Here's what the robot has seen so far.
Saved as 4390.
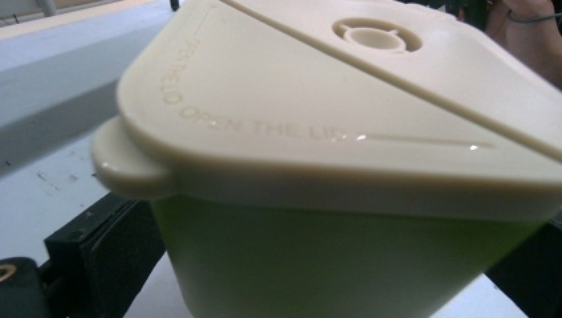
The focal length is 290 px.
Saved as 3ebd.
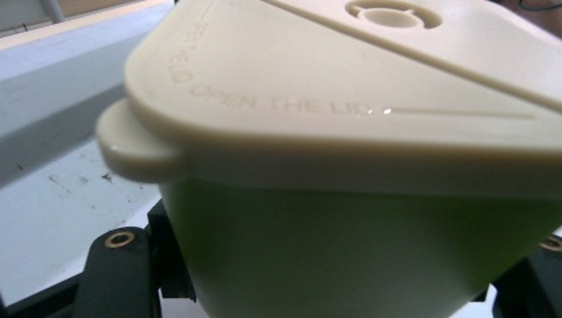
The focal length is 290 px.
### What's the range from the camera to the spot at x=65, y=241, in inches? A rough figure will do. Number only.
6

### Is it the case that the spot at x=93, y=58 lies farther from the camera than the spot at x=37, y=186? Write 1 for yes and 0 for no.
1

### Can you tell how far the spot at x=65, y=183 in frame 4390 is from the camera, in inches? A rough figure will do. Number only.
7

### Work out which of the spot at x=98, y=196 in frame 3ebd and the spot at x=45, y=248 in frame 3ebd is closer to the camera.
spot at x=45, y=248 in frame 3ebd

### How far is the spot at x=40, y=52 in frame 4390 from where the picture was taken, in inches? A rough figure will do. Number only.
11

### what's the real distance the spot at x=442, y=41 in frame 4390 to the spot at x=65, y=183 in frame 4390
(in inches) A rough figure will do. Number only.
8

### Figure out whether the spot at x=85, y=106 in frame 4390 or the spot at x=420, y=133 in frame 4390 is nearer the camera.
spot at x=420, y=133 in frame 4390

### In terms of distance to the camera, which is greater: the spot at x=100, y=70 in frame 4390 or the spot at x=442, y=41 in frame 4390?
spot at x=100, y=70 in frame 4390

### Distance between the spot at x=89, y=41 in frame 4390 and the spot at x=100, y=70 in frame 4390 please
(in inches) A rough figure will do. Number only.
3

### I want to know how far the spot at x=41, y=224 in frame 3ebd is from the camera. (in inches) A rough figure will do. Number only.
6

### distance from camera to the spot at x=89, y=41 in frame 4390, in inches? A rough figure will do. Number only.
12

